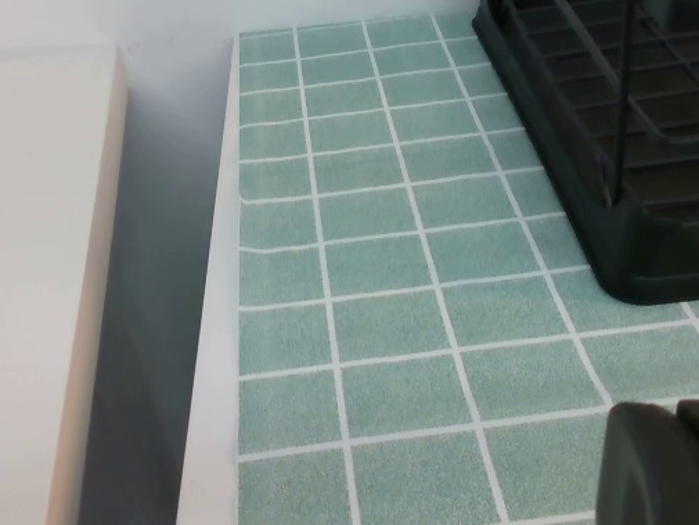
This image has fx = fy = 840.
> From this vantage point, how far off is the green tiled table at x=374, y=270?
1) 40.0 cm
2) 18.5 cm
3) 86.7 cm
1
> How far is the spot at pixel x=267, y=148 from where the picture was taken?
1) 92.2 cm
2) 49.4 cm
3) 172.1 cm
2
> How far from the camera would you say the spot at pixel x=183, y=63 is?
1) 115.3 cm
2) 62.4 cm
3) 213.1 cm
2
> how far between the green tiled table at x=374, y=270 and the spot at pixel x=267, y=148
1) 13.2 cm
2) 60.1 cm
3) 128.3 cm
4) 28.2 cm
1
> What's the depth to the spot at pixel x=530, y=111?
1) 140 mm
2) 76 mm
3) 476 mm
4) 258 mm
3
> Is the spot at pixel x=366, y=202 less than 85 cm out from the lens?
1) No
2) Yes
2
